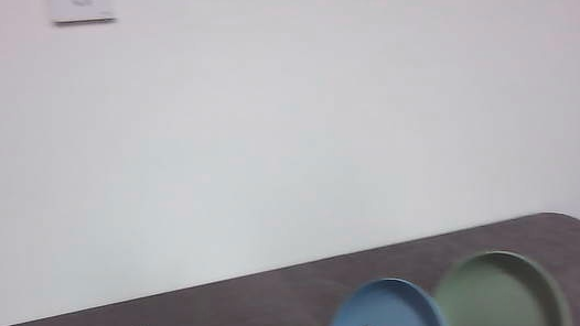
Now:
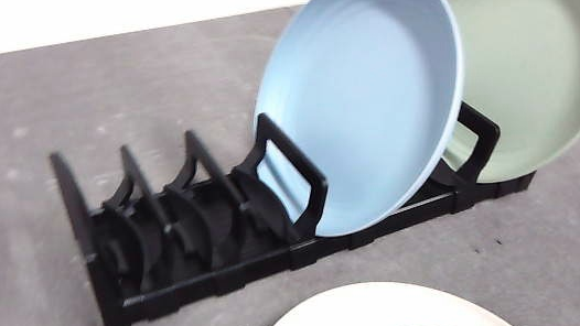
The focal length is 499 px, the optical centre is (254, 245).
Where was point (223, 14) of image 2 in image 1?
[297, 263]
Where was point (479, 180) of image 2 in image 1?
out of view
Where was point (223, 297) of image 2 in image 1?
out of view
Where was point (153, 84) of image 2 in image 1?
[248, 322]
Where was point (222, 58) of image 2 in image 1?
[297, 299]
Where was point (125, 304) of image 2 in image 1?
out of view
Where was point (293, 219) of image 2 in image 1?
out of view
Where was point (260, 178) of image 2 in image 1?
out of view
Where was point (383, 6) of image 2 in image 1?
[402, 298]
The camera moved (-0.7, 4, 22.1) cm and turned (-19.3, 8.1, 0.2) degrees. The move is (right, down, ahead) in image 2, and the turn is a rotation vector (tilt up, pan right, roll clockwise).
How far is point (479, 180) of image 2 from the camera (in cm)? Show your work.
Match in image 1: out of view, so can't triangulate
Depth by eye ≈ 43.2 cm
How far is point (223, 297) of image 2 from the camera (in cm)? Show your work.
Match in image 1: out of view, so can't triangulate
Depth by eye ≈ 37.7 cm
